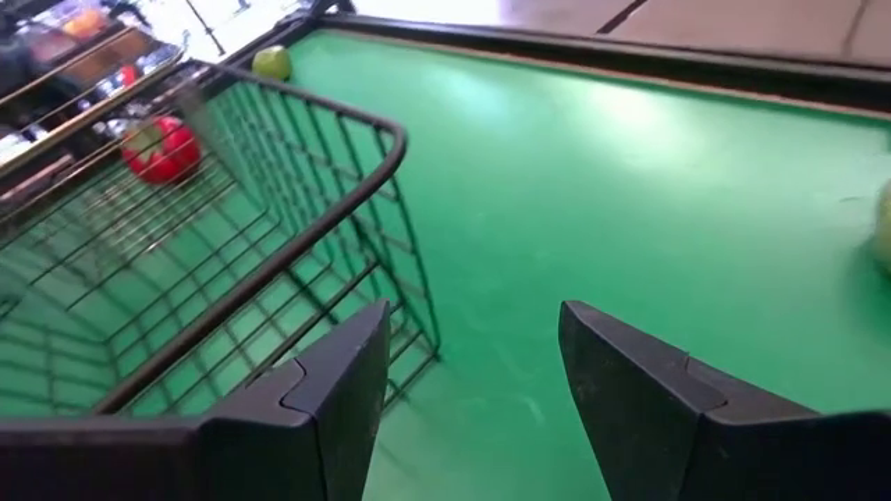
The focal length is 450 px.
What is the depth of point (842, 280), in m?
0.195
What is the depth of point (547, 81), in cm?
38.5
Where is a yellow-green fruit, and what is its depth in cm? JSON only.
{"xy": [883, 220], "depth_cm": 18.3}
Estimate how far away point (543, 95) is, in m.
0.373
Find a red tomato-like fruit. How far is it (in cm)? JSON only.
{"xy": [162, 150], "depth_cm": 45.7}
